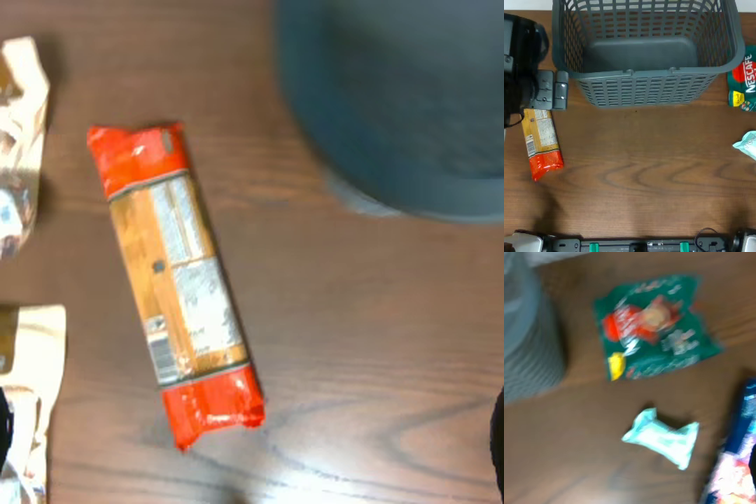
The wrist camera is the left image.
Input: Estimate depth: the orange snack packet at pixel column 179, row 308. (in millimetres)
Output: Its depth is about 406 millimetres.
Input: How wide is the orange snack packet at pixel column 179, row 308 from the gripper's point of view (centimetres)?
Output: Best guess: 8.7 centimetres.
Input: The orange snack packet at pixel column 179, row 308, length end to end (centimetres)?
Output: 28.1 centimetres.
